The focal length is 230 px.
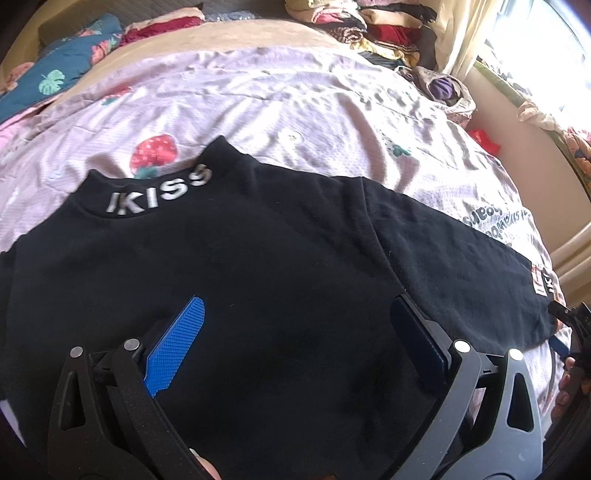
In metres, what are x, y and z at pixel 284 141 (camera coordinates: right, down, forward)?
(-0.011, -0.096, 0.220)

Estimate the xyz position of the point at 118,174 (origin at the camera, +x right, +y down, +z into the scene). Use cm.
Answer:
(-17.1, -6.0, 16.7)

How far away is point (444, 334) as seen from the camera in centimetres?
7.1

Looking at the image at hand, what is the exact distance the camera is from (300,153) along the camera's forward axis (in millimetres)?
214

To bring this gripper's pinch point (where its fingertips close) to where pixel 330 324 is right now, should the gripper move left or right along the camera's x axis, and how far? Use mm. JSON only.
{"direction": "right", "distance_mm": 22}

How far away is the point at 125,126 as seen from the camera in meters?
0.208

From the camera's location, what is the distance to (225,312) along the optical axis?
0.122 meters

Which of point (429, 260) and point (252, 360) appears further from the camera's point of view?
point (429, 260)

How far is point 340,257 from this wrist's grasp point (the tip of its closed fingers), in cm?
4.0

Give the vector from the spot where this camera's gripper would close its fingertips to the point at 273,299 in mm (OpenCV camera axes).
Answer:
(-12, 3, 0)

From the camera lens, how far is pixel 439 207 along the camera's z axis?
0.669 ft

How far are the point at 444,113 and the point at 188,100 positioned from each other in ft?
1.662

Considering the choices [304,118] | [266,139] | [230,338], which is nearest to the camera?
[230,338]

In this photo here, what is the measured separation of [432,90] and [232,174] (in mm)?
1355

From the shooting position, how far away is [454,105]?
90.2 centimetres

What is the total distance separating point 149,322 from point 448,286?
0.700 ft

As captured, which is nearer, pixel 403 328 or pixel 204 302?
pixel 403 328

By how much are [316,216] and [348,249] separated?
3.2 centimetres

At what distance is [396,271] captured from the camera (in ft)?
0.487

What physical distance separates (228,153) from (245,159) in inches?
0.60

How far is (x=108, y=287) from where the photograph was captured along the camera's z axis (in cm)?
10.7

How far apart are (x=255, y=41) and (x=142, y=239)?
0.737m

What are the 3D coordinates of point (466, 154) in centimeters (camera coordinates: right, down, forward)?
(28.4, -13.3, 28.0)

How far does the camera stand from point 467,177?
0.241m

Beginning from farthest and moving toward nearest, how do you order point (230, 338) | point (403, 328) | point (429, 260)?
point (429, 260), point (230, 338), point (403, 328)

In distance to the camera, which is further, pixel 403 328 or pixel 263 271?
pixel 263 271

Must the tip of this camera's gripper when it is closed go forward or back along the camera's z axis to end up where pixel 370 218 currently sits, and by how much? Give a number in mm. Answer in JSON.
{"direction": "forward", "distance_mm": 34}
